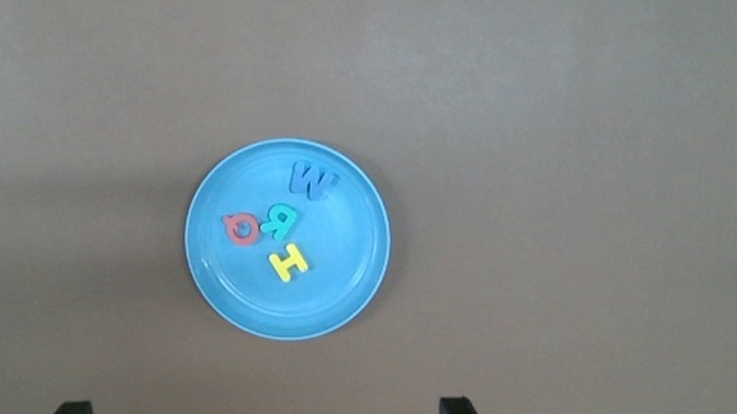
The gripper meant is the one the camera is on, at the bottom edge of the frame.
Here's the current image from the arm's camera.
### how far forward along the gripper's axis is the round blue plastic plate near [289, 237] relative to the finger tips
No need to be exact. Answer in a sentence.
In the gripper's forward direction, the gap from the tips to the round blue plastic plate near [289, 237] measures 418 millimetres.

